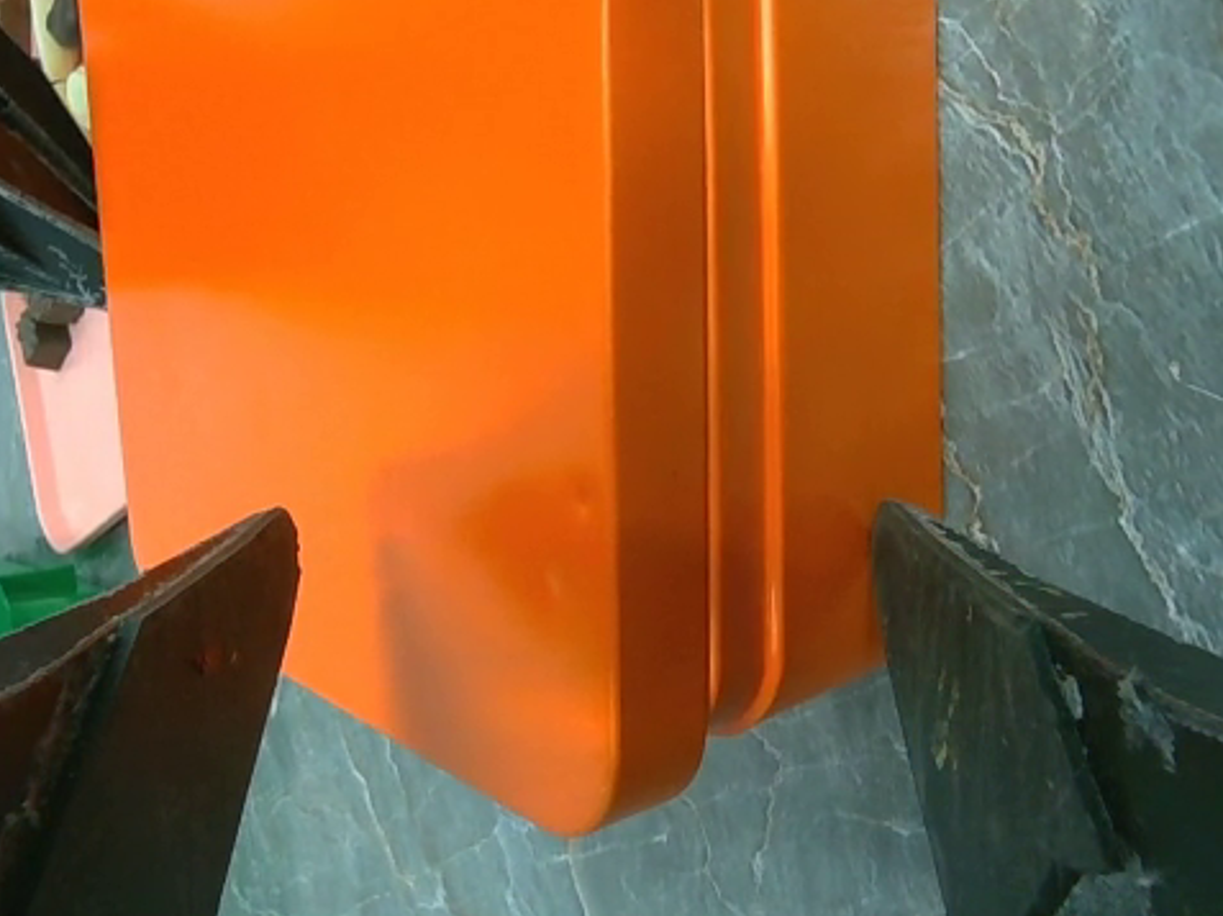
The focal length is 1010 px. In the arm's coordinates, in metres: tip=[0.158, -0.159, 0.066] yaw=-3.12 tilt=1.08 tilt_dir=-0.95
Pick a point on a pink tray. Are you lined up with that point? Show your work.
Pink tray: pixel (70, 406)
Where the gripper would land if it went straight down: (583, 530)
Error right in the image ~ -0.407 m
Error up in the image ~ -0.001 m
Image right, in the arm's axes = (cos(yaw), sin(yaw)) = (cos(-3.12), sin(-3.12)) = (-1.000, -0.022)
Image up, in the arm's axes = (-sin(yaw), cos(yaw)) = (0.022, -1.000)
Move = error right * image right + error up * image up = -0.407 * (-1.000, -0.022) + (-0.001) * (0.022, -1.000) = (0.407, 0.010) m
Target = tip + move = (0.158, -0.159) + (0.407, 0.010) = (0.565, -0.149) m
Length of the move = sqrt(0.407**2 + 0.010**2) = 0.407 m
Lined up (within 0.02 m)? 0.407 >= 0.02, so no
